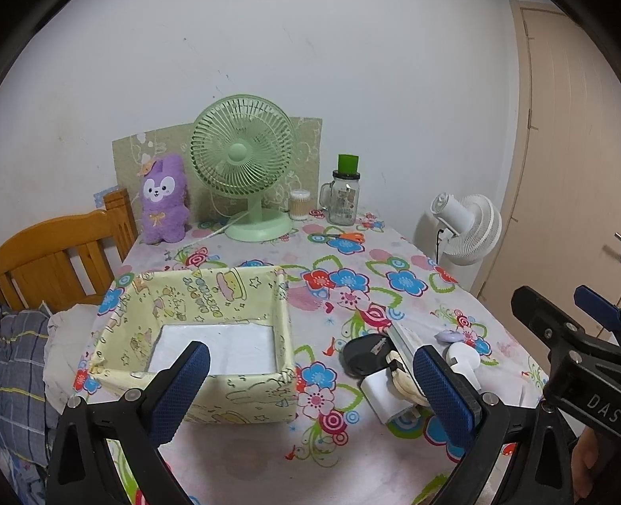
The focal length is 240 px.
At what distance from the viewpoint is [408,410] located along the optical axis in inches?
8.21

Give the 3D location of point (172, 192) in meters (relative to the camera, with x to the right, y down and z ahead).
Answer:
(-0.328, -0.150, 0.508)

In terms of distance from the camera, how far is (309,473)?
15.8 cm

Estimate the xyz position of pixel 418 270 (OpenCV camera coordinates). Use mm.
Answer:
(223, 35, 470)

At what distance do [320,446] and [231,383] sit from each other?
0.399ft

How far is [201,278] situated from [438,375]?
268mm

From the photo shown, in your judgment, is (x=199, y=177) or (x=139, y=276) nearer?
(x=139, y=276)

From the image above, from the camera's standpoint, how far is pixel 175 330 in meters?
0.290

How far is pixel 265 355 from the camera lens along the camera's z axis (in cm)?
27.2

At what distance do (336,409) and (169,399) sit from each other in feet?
0.701

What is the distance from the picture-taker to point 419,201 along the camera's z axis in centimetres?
86.7

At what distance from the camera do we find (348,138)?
26.52 inches

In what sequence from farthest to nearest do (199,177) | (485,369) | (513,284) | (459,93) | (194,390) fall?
(513,284) > (459,93) > (199,177) > (485,369) > (194,390)

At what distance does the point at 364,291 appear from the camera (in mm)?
406

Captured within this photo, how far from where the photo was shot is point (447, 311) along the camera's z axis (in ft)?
1.198

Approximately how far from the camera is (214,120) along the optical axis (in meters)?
0.382

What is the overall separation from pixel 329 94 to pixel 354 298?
1.839 ft

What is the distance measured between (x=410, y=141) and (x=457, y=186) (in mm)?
340

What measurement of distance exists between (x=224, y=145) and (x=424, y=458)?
54.6 cm

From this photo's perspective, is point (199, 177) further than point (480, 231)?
No

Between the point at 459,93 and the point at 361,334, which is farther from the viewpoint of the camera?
the point at 459,93

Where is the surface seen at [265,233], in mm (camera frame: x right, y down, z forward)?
(-104, -44, 556)

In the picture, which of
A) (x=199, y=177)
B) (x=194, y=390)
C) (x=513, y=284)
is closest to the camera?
(x=194, y=390)
